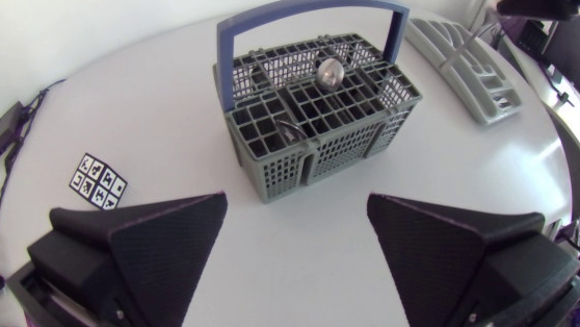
So how far away from us is the surface at (x=143, y=86) in this picture in inches?
Around 15.5 inches
Work out whether the surface at (x=397, y=318) or the surface at (x=157, y=162) is the more distant one.
The surface at (x=157, y=162)
Could you estimate how far the surface at (x=377, y=40) is from the camera in inches?
Around 19.8 inches
